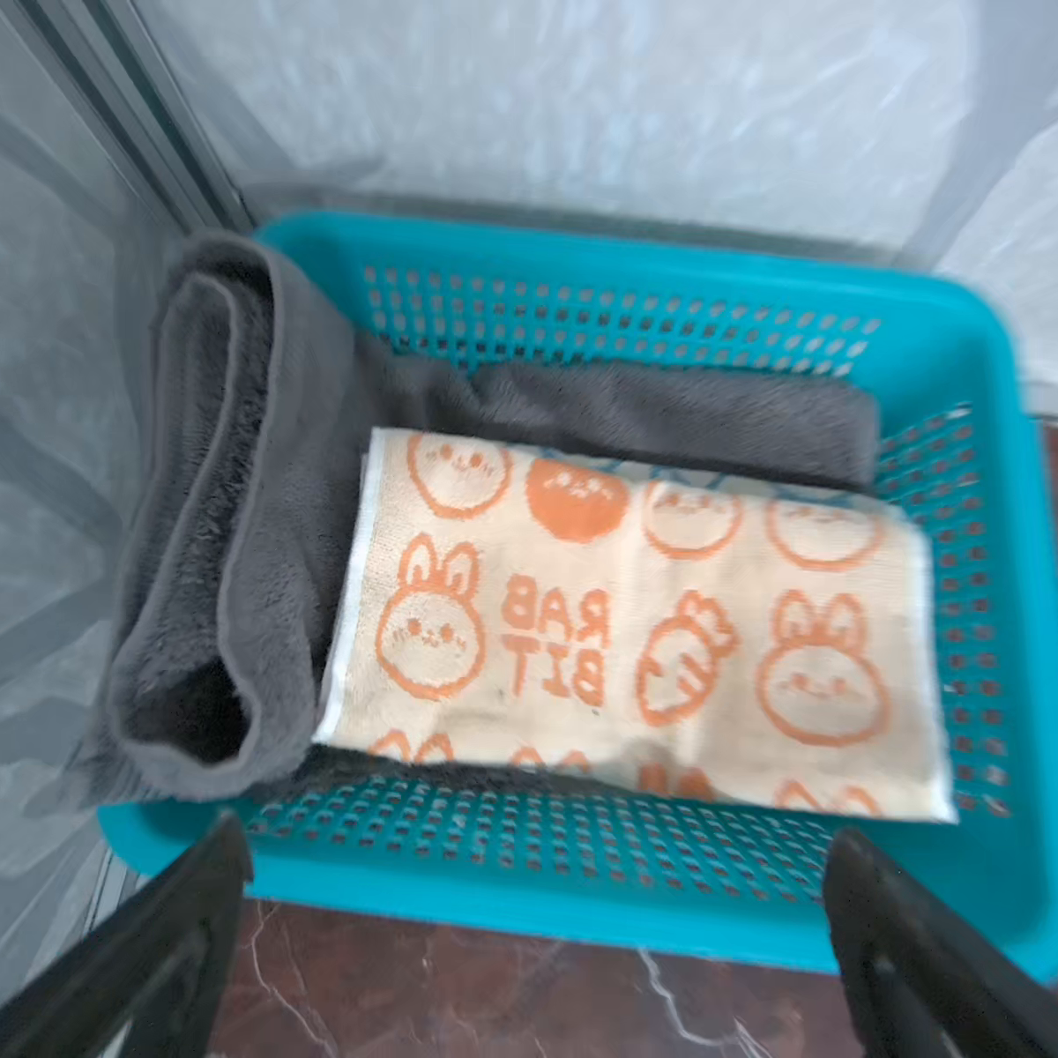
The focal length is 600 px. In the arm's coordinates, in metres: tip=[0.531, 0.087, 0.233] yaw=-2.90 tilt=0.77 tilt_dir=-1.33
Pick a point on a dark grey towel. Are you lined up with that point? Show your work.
Dark grey towel: at (229, 549)
Spot straight below the gripper: (526, 778)
Gap right in the picture ≈ -0.099 m
Gap up in the picture ≈ 0.075 m
Picture right, in the arm's axes = (cos(yaw), sin(yaw)) = (cos(-2.90), sin(-2.90)) = (-0.971, -0.239)
Picture up, in the arm's axes = (-sin(yaw), cos(yaw)) = (0.239, -0.971)
Move = gap right × picture right + gap up × picture up = -0.099 × (-0.971, -0.239) + 0.075 × (0.239, -0.971) = (0.114, -0.049) m
New position = tip + move = (0.531, 0.087) + (0.114, -0.049) = (0.645, 0.038) m
Distance to move = √(0.114² + (-0.049)²) = 0.124 m
Lined up (within 0.02 m)? 0.124 ≥ 0.02, so no
